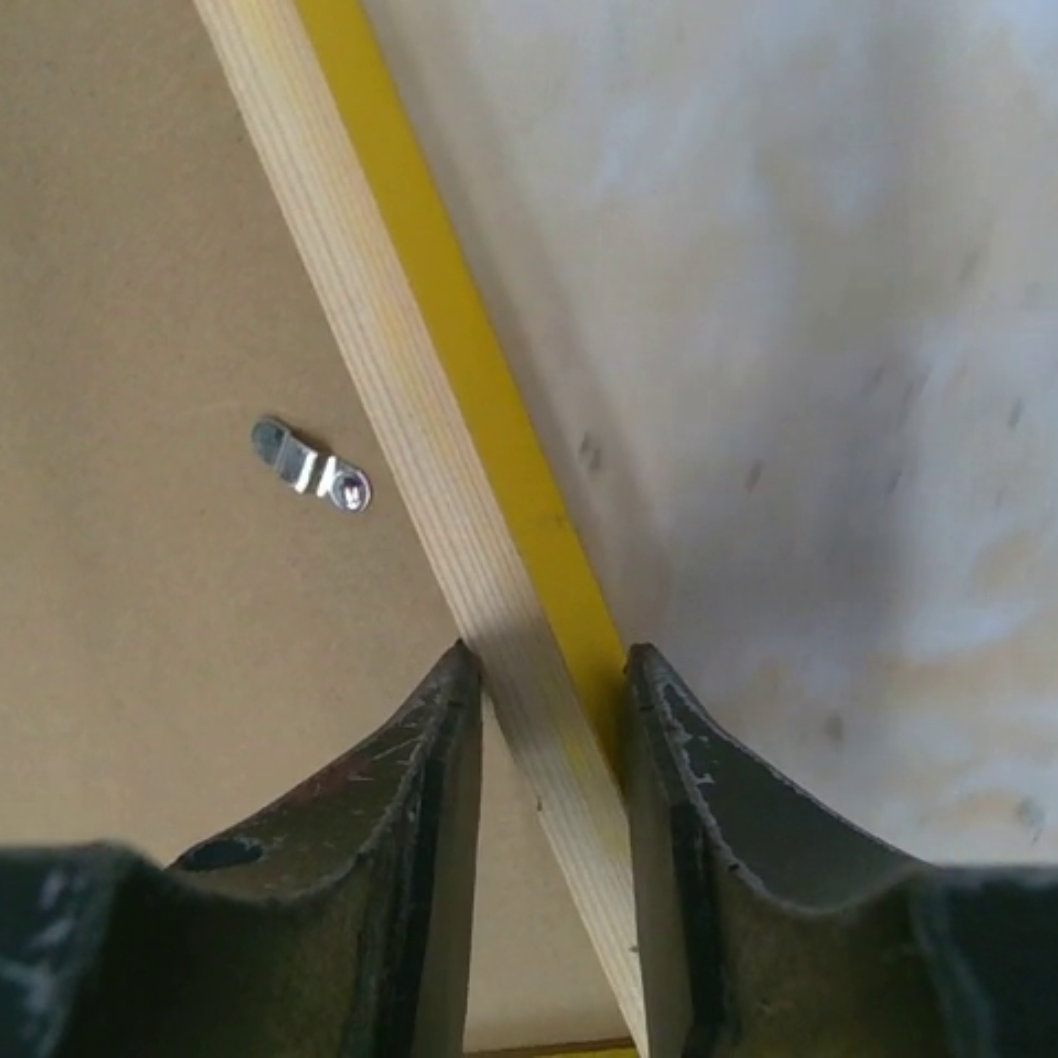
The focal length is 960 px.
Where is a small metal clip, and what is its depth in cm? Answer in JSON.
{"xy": [307, 468], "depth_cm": 16.5}
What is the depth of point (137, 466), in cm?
17.9
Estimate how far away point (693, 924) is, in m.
0.07
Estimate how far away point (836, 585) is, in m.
0.14
